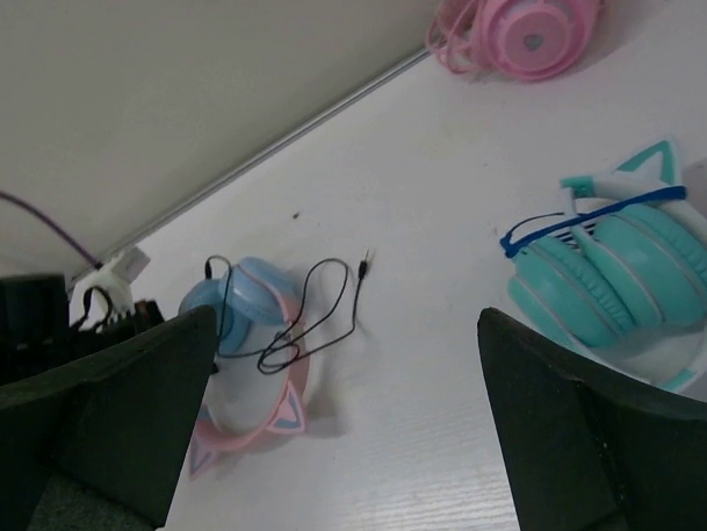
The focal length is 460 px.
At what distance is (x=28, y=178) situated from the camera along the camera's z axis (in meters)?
0.75

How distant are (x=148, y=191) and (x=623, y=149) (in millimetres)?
732

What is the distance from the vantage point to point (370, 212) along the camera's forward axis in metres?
0.53

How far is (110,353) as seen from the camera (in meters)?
0.10

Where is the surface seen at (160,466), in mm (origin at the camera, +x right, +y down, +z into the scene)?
(-47, 49, 111)

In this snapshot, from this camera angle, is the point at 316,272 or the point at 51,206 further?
the point at 51,206

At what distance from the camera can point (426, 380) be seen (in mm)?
403

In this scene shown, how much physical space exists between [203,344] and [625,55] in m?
0.47

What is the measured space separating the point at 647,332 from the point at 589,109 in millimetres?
219

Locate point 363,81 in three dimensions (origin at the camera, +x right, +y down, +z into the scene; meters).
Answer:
(0.015, -0.266, 0.654)

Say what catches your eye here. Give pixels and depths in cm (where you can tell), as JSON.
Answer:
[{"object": "headphones", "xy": [260, 294], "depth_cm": 49.7}, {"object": "thin black cable", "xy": [327, 316]}]

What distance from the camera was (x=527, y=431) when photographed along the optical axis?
0.344ft

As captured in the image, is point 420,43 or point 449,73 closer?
point 449,73

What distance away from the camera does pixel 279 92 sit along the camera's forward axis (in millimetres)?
660

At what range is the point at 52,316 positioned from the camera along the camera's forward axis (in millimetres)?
411

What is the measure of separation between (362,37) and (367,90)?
67 mm

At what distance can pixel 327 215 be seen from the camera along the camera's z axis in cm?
56.9

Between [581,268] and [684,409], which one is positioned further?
[581,268]
